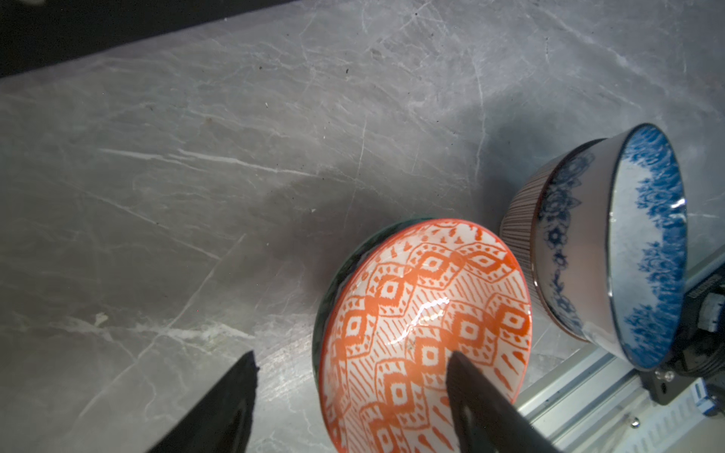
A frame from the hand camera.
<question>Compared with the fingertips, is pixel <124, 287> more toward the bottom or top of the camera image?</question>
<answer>top</answer>
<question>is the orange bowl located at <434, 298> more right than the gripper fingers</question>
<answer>yes</answer>
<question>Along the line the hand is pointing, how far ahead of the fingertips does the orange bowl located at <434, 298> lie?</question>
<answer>around 4.2 cm</answer>
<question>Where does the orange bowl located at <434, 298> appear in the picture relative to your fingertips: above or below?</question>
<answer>above</answer>
